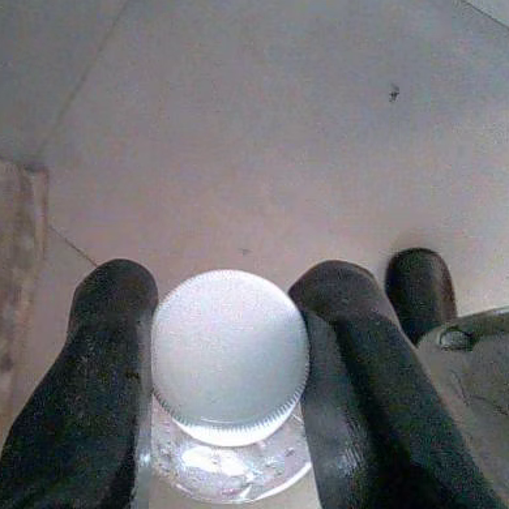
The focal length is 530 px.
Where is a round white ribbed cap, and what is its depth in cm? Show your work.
Position in the image: (230, 355)
Endpoints: (229, 270), (229, 445)
Size in the image = 445 − 270 = 175 px
Actual size ≈ 3.0 cm
Distance = focal length × actual size ÷ size in the image = 530 × 3.0 ÷ 175 = 9.1 cm
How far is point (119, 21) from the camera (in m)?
0.657
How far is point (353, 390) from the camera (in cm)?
7.0
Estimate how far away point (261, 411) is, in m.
0.086
